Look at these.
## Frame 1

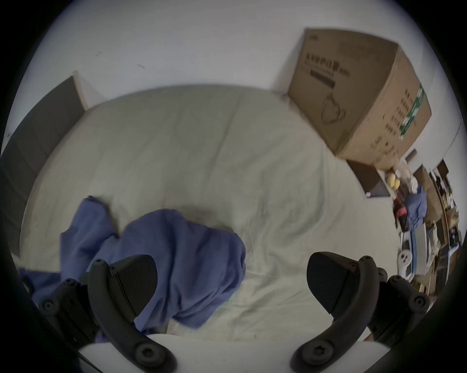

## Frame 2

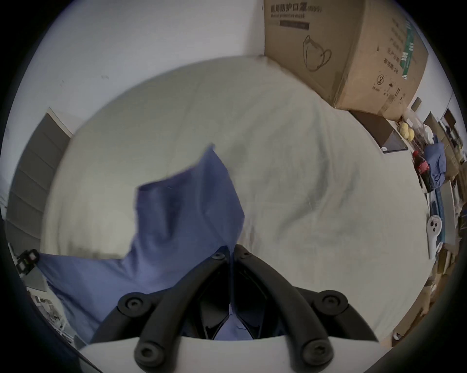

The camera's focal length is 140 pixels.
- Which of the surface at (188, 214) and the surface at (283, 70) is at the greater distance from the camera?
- The surface at (283, 70).
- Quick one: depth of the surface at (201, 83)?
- ~35.2 cm.
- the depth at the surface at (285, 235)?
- ~16.1 cm.
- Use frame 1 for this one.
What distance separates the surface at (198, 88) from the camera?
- ~58.7 cm.
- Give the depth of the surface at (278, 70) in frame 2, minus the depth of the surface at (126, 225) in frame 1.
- 18.3 cm.
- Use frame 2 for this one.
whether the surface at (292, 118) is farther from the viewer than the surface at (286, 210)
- Yes.
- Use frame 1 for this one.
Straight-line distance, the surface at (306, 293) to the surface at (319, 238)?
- ~11.4 cm.
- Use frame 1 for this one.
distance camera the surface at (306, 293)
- ~17.4 cm.
